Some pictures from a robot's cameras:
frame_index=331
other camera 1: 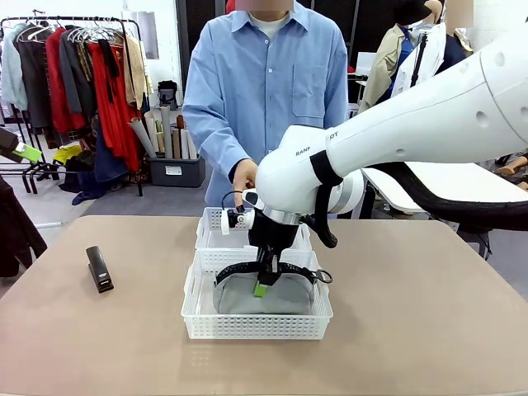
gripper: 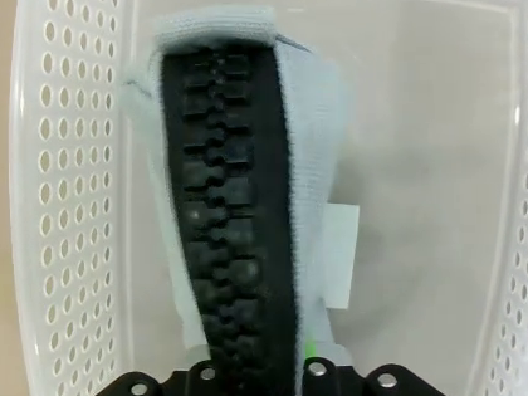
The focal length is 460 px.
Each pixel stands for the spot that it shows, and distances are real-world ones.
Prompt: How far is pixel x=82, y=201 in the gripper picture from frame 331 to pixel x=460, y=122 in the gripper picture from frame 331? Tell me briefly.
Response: 17.2cm

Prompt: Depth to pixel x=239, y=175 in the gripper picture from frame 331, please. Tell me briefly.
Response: Roughly 7.6cm from the viewpoint.

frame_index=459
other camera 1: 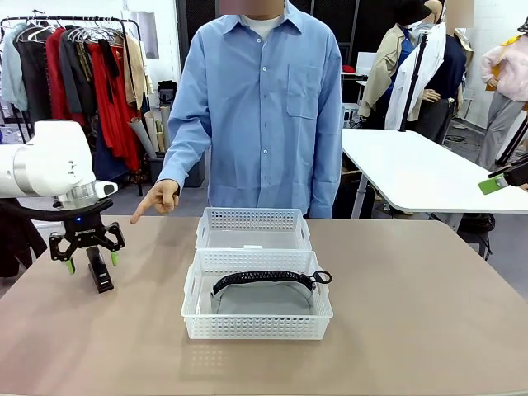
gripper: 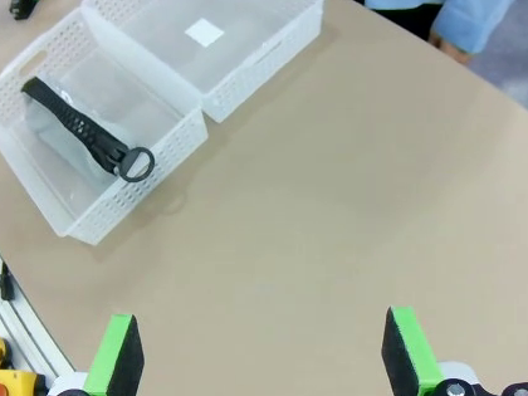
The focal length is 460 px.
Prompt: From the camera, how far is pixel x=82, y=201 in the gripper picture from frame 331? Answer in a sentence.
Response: The camera is 18.6cm from pixel x=82, y=201 in the gripper picture from frame 331.

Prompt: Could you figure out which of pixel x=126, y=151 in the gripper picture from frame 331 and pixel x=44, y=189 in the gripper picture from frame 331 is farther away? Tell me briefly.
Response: Pixel x=126, y=151 in the gripper picture from frame 331, by depth.

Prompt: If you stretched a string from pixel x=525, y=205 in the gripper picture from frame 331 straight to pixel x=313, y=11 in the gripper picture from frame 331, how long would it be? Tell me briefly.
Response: Just about 13.2cm.

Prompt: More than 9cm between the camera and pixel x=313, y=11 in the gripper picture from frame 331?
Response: Yes

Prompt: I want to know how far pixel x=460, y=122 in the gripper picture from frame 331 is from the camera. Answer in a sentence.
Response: I'd estimate 19.4cm.

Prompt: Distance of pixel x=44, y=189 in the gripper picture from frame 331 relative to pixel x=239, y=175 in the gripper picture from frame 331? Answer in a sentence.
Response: It comes to 11.5cm.

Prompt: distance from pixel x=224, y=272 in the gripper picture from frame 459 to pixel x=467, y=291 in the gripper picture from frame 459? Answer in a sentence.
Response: They're about 25.9cm apart.

